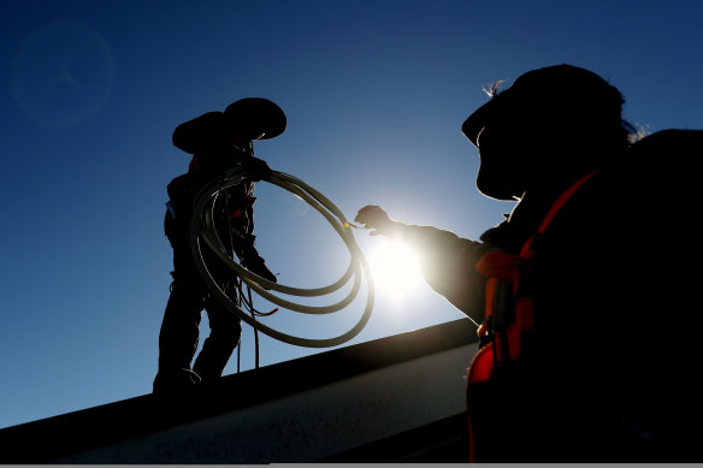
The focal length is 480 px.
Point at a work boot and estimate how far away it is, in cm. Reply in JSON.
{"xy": [175, 381], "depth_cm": 272.7}
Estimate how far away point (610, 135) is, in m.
1.619
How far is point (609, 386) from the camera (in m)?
1.152
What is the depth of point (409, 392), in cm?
247.6
